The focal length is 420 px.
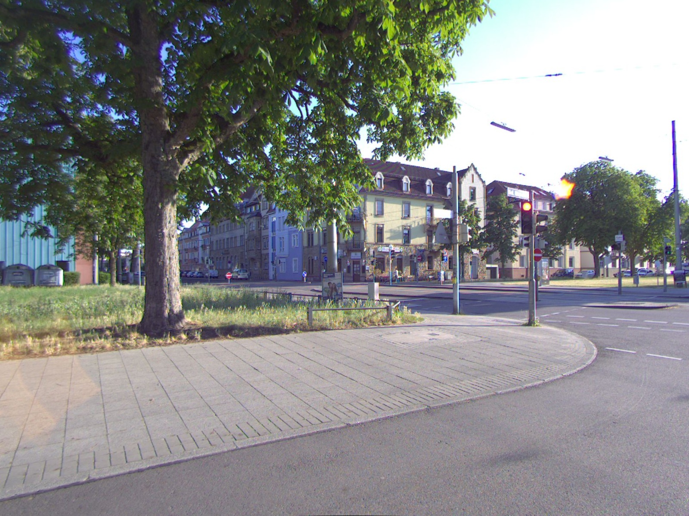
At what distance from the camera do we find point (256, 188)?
505 inches

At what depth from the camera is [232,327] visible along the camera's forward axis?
806 centimetres

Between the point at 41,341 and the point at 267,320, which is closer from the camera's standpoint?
the point at 41,341

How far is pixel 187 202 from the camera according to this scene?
1219cm

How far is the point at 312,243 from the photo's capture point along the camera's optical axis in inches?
2484

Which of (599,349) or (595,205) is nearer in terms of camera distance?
(599,349)

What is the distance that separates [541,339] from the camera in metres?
8.08

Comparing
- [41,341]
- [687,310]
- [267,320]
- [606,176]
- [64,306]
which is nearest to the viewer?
[41,341]

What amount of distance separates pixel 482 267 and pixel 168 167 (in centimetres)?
6420

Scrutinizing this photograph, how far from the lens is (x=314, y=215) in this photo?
466 inches

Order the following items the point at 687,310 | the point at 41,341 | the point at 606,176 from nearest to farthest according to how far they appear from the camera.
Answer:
the point at 41,341
the point at 687,310
the point at 606,176

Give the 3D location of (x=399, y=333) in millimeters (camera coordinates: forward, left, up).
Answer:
(8405, -1102, -1434)

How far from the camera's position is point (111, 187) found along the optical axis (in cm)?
1223

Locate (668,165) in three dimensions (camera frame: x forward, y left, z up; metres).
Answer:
(30.20, -23.45, 6.47)

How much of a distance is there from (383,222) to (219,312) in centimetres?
4803

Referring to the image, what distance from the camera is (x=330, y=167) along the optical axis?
34.6 feet

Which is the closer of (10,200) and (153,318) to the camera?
(153,318)

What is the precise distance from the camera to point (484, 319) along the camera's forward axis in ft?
35.9

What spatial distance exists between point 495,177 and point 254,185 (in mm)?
73960

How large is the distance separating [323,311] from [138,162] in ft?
16.9

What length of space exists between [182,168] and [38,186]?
20.2ft

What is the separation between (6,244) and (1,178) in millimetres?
33609

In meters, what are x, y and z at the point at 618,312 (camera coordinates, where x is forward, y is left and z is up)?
(13.00, -8.52, -1.63)
